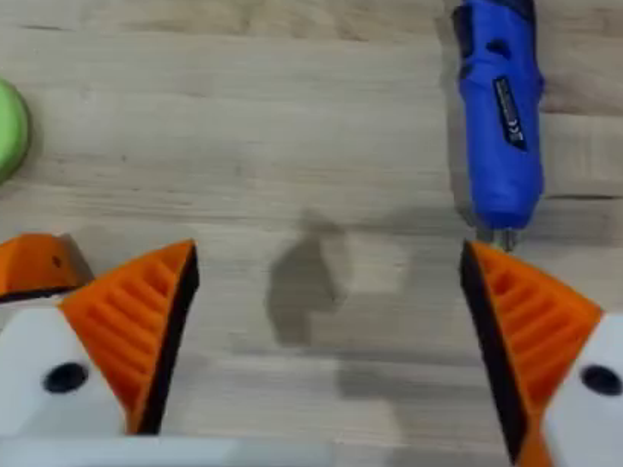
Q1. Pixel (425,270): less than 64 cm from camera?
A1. yes

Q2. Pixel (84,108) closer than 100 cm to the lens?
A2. yes

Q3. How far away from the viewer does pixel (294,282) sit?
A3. 39.2 cm

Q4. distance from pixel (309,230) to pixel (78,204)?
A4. 16.7 cm

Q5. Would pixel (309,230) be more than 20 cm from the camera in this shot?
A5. yes

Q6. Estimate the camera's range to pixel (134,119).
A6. 40.2 cm

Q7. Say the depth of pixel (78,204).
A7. 40.2 cm

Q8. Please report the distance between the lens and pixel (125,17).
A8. 40.5 cm

